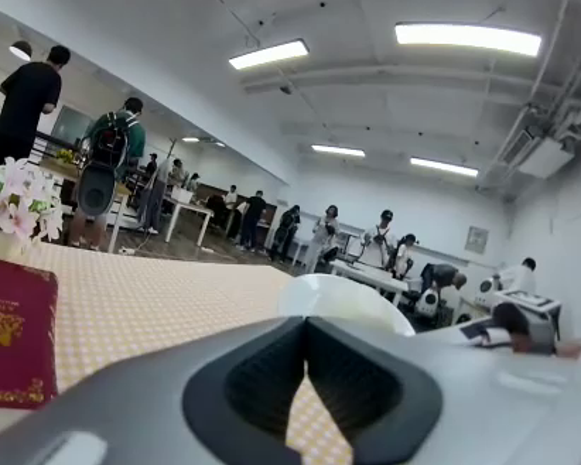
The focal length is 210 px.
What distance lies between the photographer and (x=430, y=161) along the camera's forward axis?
296.0cm

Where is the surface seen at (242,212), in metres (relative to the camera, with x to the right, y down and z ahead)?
(-1.065, -0.429, 4.630)

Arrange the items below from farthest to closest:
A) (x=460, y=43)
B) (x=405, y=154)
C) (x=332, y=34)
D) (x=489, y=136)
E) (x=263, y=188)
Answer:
(x=263, y=188)
(x=405, y=154)
(x=489, y=136)
(x=332, y=34)
(x=460, y=43)

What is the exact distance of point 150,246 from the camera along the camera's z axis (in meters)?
2.671

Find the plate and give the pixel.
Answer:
(347, 298)

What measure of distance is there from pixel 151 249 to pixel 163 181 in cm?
93.1

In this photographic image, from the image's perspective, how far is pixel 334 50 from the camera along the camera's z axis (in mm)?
2245

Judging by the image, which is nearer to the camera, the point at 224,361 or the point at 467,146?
the point at 224,361

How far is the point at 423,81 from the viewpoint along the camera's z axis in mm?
2017

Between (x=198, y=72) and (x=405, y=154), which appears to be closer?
(x=198, y=72)

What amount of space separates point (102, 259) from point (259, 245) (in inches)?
171.74

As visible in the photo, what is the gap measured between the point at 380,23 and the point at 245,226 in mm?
4133

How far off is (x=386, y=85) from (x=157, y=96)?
3.336 metres

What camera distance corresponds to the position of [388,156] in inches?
164.04

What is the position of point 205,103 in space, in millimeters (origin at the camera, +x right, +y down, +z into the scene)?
(-1498, -2206, 3167)

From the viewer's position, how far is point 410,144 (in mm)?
3565

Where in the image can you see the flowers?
[17,197]

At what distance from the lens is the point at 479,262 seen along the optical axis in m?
3.599

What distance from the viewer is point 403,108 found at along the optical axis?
2.722 m
